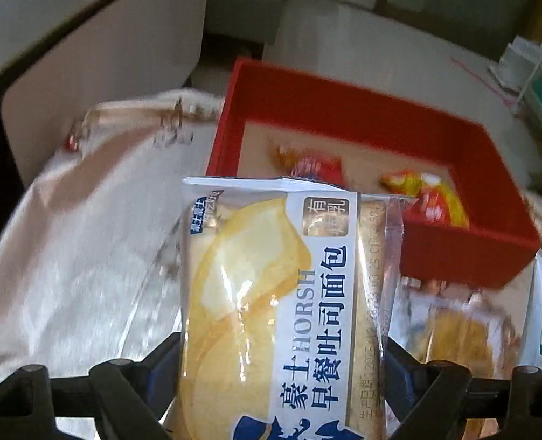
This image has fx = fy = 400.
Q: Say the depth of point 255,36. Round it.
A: 0.87 m
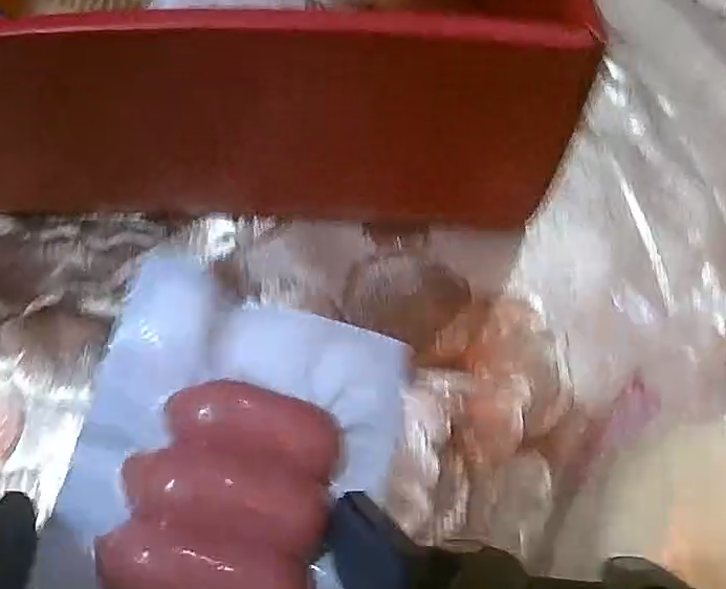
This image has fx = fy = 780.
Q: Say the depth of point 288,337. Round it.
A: 0.16 m
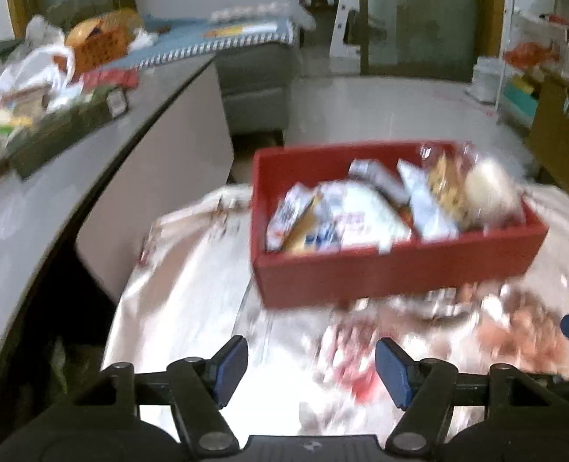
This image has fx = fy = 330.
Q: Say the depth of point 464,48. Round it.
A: 1.48 m
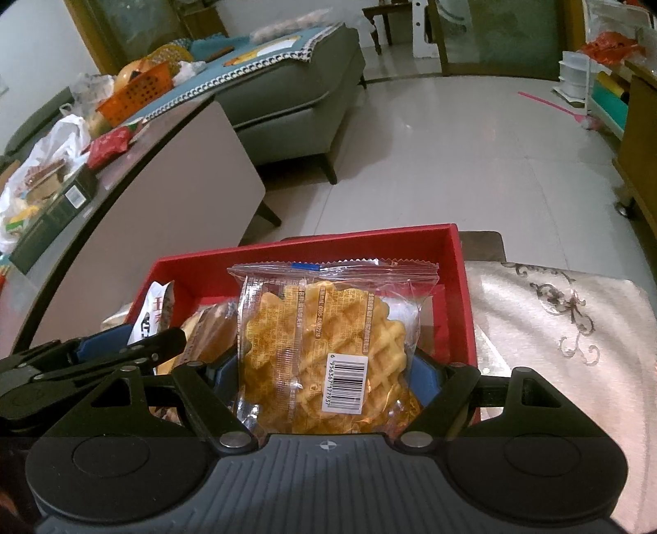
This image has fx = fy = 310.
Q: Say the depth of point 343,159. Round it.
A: 0.93 m
